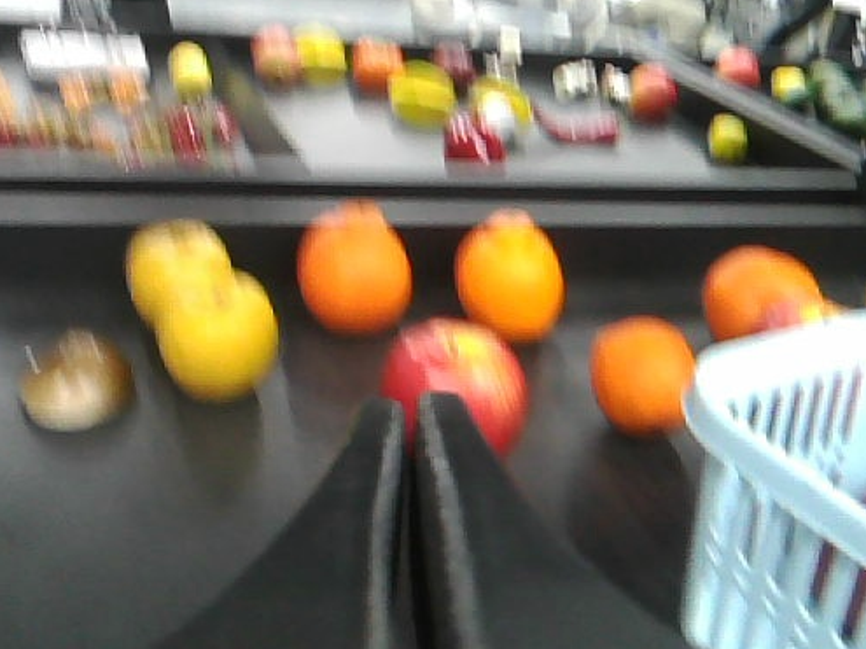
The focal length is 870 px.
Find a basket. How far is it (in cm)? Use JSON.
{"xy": [812, 593], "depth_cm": 35.3}
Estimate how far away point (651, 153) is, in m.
1.321
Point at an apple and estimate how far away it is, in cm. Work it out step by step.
Pixel: (443, 354)
Opposite edges: (383, 372), (527, 394)
Span in pixels = √((527 − 383)² + (394 − 372)²) = 146 px
True span ≈ 9.3 cm
Distance = focal length × true span ÷ span in pixels = 870 × 9.3 ÷ 146 = 55.4 cm
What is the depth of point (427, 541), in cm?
9.9
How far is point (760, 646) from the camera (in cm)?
39.0
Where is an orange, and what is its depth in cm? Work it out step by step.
Pixel: (506, 265)
Opposite edges: (482, 225), (538, 337)
Span in pixels = √((538 − 482)² + (337 − 225)²) = 125 px
True span ≈ 10.5 cm
Distance = focal length × true span ÷ span in pixels = 870 × 10.5 ÷ 125 = 73.1 cm
